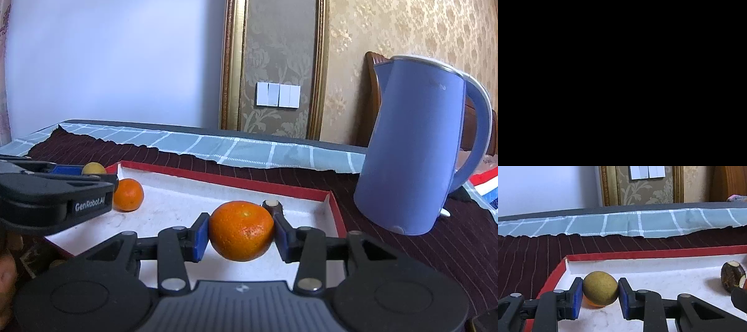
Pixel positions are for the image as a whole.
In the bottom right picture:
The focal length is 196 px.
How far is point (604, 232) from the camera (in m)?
0.452
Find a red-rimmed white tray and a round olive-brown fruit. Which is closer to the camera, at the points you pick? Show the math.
Red-rimmed white tray: at (654, 256), depth ≈ 27.8 cm
Round olive-brown fruit: at (600, 288), depth ≈ 13.7 cm
Depths: 13.7 < 27.8
Answer: round olive-brown fruit
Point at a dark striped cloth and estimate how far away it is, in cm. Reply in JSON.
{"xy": [498, 260], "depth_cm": 36.2}
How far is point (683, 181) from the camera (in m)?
0.872
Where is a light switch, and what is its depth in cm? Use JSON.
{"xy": [646, 168], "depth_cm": 81.0}
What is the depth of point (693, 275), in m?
0.262
